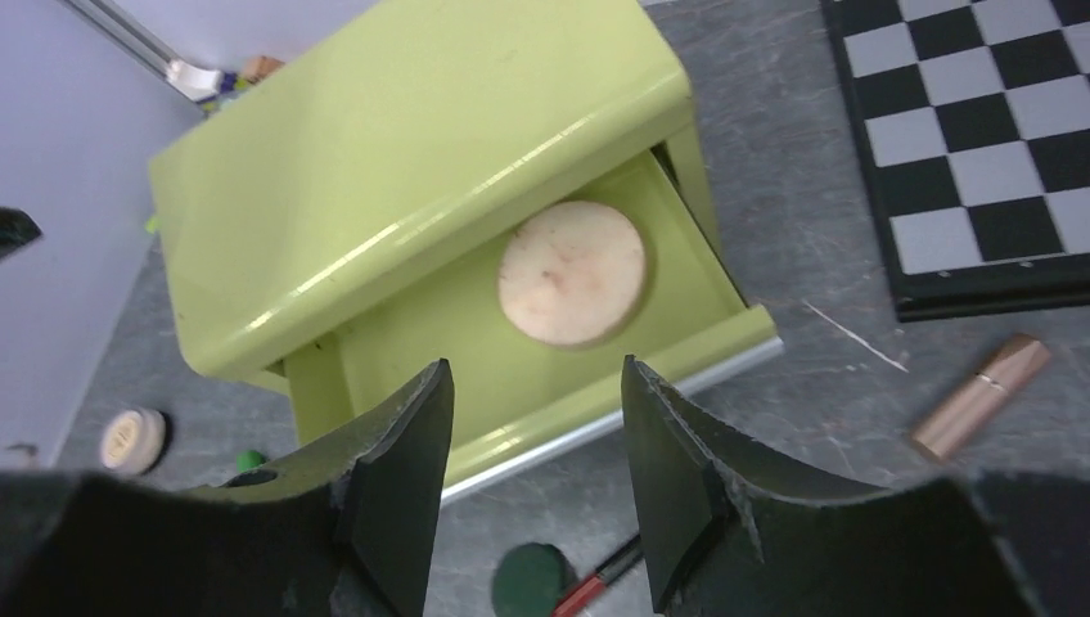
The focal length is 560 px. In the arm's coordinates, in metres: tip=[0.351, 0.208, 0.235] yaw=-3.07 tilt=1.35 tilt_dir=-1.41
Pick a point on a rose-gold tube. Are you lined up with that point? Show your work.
Rose-gold tube: pixel (967, 410)
Going straight down, the gripper lands at: (672, 485)
Gap right in the picture ≈ 0.157 m
Gap up in the picture ≈ 0.026 m
Picture right, in the arm's axes = (cos(yaw), sin(yaw)) = (cos(-3.07), sin(-3.07)) = (-0.997, -0.072)
Picture up, in the arm's axes = (-sin(yaw), cos(yaw)) = (0.072, -0.997)
Move = gap right × picture right + gap up × picture up = 0.157 × (-0.997, -0.072) + 0.026 × (0.072, -0.997) = (-0.155, -0.037) m
New position = tip + move = (0.351, 0.208) + (-0.155, -0.037) = (0.196, 0.171) m
Length of the move = √((-0.155)² + (-0.037)²) = 0.159 m
Lined up (within 0.02 m)? 0.159 ≥ 0.02, so no
